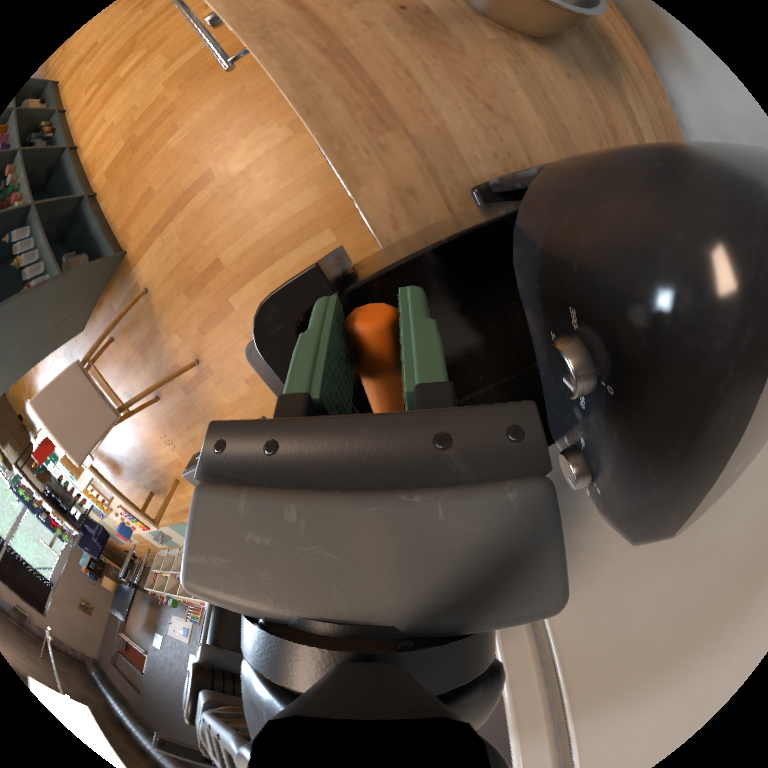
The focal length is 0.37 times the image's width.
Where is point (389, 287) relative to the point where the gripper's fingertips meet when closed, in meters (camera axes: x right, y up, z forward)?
(0.010, 0.074, 0.159)

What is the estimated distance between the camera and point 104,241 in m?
0.814

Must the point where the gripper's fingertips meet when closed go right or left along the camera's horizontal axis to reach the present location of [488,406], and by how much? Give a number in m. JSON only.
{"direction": "right", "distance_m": 0.030}

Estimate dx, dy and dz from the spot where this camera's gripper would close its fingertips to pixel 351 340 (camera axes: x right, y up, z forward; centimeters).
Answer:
(-1.0, -1.0, -0.9)

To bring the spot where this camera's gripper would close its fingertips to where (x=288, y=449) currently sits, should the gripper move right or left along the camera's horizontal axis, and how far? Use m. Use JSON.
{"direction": "left", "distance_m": 0.020}

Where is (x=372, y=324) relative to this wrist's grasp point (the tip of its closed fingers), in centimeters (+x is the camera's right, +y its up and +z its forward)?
(0.0, -0.4, -1.6)

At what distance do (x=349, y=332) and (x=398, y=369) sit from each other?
0.094ft

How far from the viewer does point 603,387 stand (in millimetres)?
99

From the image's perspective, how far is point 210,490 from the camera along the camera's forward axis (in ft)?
0.202

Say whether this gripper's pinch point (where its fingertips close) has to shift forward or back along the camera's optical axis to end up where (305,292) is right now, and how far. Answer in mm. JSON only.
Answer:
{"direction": "forward", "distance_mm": 27}

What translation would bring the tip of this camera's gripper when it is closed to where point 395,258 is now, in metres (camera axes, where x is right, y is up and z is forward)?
(0.012, 0.052, 0.040)

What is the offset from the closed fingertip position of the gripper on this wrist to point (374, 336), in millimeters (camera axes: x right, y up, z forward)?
(0, -9, -14)

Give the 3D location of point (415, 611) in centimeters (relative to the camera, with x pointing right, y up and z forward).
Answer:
(0.6, -4.4, 4.2)

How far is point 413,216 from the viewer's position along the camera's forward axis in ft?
0.898

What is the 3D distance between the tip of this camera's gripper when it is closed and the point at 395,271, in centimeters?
17.5

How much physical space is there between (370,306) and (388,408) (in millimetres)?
52

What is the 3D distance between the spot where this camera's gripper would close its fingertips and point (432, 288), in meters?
0.186

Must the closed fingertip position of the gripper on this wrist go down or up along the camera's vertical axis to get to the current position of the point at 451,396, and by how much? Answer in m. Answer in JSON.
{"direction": "down", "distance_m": 0.032}

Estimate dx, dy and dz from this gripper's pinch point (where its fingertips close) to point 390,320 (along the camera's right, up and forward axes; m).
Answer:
(0.007, -0.002, -0.014)

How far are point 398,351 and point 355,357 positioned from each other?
1.9 cm
